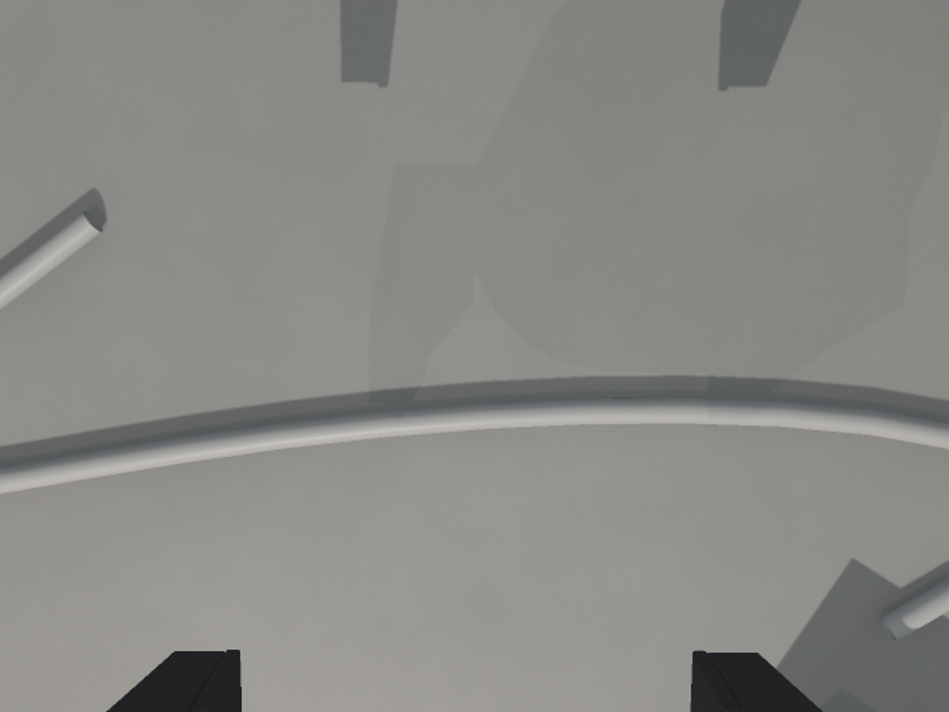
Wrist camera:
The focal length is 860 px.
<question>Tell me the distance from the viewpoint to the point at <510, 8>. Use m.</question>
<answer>0.20</answer>
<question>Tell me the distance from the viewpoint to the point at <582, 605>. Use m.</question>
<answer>0.22</answer>
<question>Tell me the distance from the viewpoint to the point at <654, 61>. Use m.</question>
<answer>0.20</answer>
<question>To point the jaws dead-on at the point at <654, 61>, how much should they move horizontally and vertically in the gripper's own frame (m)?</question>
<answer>right by 0.04, then up by 0.11</answer>
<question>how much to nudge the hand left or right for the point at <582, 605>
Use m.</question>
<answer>right by 0.03</answer>
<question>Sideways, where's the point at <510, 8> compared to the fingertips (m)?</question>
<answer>right by 0.01</answer>
